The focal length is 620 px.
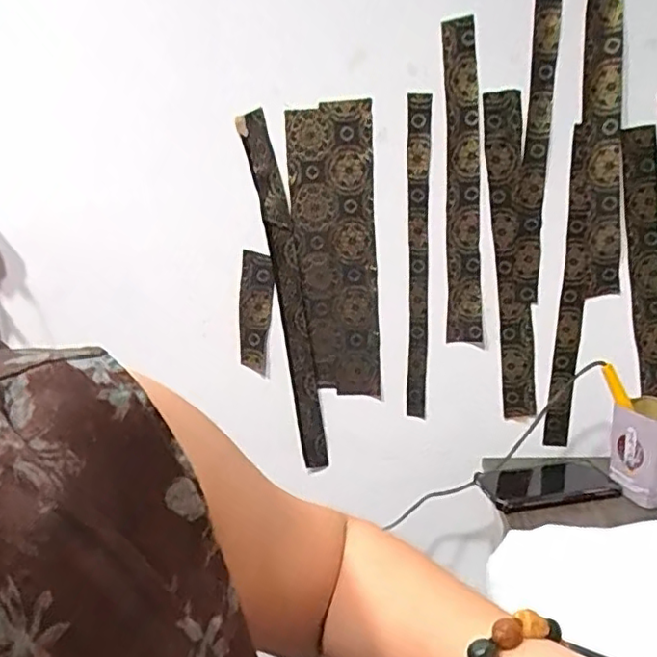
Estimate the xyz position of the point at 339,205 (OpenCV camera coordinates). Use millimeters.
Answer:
(15, -170, 858)

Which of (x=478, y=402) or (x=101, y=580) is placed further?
(x=478, y=402)

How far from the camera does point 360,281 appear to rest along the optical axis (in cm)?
88.1

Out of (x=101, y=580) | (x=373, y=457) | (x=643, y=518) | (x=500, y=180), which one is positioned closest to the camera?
(x=101, y=580)

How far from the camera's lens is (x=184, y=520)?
0.819 feet

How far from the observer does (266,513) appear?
0.362 meters

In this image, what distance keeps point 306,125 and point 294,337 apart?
0.978 feet

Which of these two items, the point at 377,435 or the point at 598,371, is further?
the point at 377,435

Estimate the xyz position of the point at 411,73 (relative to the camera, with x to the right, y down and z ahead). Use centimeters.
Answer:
(10.9, -33.3, 80.8)

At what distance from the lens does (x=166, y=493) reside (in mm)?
248

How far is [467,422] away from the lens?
0.902 m

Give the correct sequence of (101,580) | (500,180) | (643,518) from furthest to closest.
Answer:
1. (500,180)
2. (643,518)
3. (101,580)

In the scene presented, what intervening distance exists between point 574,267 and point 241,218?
18.37 inches

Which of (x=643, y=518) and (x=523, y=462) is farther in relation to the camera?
(x=523, y=462)

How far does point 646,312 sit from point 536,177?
24.7cm

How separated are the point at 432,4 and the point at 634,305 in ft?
1.574

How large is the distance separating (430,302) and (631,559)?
1.320 feet

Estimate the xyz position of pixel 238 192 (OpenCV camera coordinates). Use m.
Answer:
(-0.127, -0.192, 0.869)

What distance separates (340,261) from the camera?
2.875 ft

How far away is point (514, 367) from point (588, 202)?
24.5cm

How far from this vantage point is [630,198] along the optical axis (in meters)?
0.816

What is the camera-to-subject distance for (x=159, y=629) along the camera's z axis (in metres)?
0.211

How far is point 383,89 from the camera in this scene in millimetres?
827
